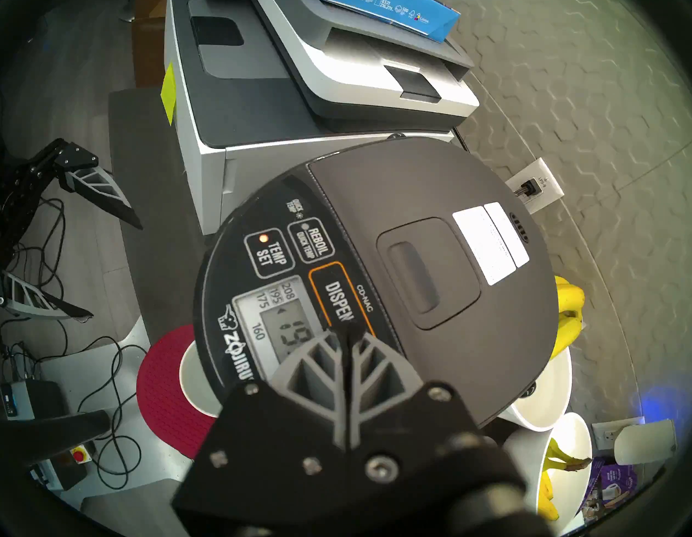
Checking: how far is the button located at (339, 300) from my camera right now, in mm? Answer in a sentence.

The estimated depth of the button located at (339, 300) from the camera is 127 mm.

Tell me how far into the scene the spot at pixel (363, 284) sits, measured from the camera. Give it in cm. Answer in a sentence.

The spot at pixel (363, 284) appears at a camera distance of 13.3 cm.

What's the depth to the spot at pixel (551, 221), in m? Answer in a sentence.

The camera sees the spot at pixel (551, 221) at a depth of 0.422 m.

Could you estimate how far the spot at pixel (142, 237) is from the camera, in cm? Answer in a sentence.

The estimated depth of the spot at pixel (142, 237) from the camera is 38.3 cm.

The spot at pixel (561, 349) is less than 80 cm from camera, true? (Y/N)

Y

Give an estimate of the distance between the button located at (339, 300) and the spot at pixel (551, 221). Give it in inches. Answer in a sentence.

The segment joining the button located at (339, 300) and the spot at pixel (551, 221) has a length of 18.7 in.

